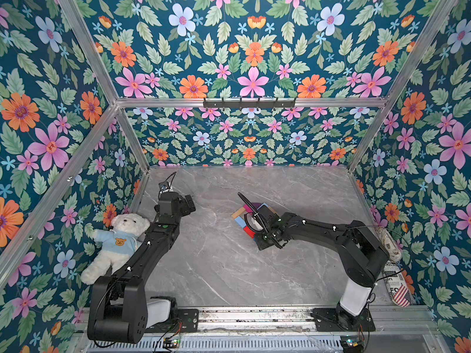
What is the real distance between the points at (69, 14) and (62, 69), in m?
0.18
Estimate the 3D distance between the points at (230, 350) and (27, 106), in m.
0.94
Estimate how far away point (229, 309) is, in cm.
78.5
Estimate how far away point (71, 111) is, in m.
0.73
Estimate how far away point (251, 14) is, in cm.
71.3
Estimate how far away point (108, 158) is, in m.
0.94
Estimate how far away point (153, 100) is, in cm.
95.1
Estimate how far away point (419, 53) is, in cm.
78.4
